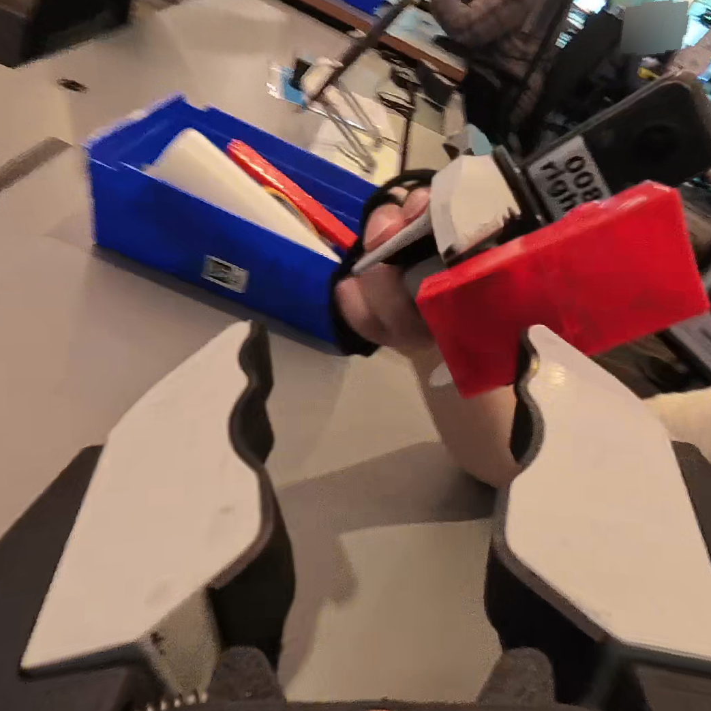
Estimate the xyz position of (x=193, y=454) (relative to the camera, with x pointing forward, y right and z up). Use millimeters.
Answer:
(89, -25, -16)

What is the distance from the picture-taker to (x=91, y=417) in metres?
0.43

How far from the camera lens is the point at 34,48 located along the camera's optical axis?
41.20 inches

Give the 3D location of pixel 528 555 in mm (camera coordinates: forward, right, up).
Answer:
(69, 23, -26)

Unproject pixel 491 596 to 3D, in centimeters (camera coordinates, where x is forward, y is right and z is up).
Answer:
(7.9, 2.1, -3.6)

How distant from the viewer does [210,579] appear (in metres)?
0.07

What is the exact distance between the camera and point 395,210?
0.746ft

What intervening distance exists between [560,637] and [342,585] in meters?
0.36

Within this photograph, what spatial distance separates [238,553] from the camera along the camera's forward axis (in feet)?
0.24

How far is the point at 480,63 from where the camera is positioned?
6.522 feet

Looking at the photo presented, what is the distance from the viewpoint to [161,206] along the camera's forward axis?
0.52 metres

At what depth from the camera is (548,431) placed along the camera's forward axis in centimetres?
9.0

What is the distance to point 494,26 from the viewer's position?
74.14 inches

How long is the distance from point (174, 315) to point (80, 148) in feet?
0.98
